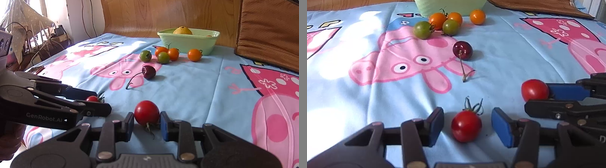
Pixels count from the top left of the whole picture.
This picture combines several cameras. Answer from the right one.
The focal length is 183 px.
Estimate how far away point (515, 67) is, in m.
0.24
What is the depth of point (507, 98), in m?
0.19
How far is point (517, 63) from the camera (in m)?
0.25
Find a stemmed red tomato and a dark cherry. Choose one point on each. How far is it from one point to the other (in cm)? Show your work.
Stemmed red tomato: pixel (466, 126), depth ≈ 13.8 cm
Dark cherry: pixel (462, 50), depth ≈ 23.2 cm
Gap across the image ≈ 6.9 cm
Depth gap = 23.2 - 13.8 = 9.4 cm
Total distance = sqrt(gap across the image^2 + depth gap^2) = sqrt(6.9^2 + 9.4^2) = 11.7 cm
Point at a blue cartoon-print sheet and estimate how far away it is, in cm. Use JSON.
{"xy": [514, 53], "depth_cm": 26.7}
